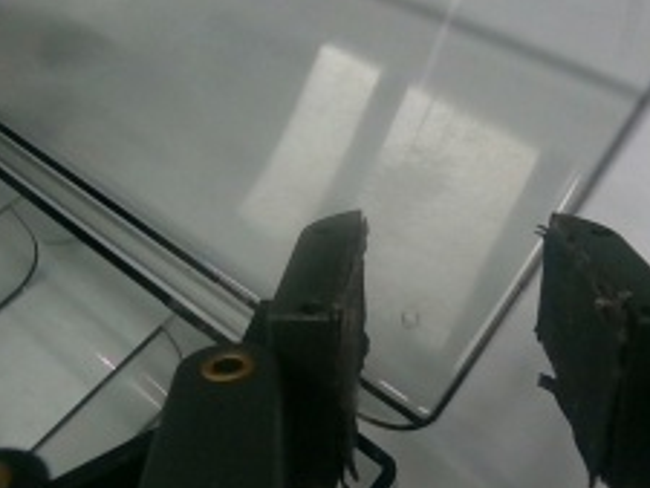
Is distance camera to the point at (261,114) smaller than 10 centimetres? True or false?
false
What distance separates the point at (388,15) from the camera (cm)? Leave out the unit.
24
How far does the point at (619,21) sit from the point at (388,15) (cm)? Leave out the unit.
9
